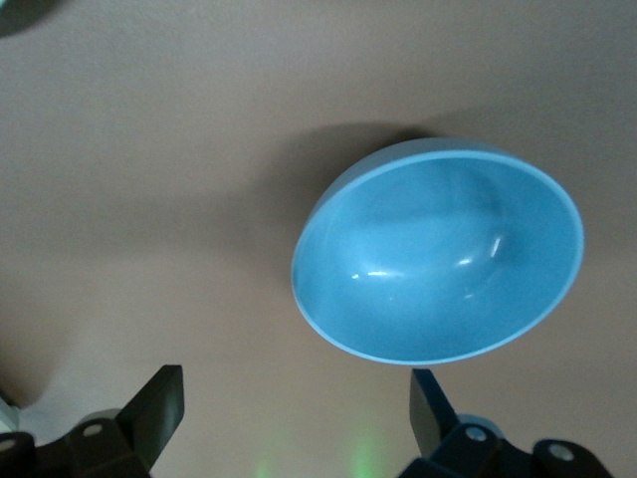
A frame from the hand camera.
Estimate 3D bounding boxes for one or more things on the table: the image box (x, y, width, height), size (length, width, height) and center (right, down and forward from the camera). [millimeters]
- blue bowl: [292, 138, 292, 227]; [132, 132, 56]; [55, 3, 208] mm

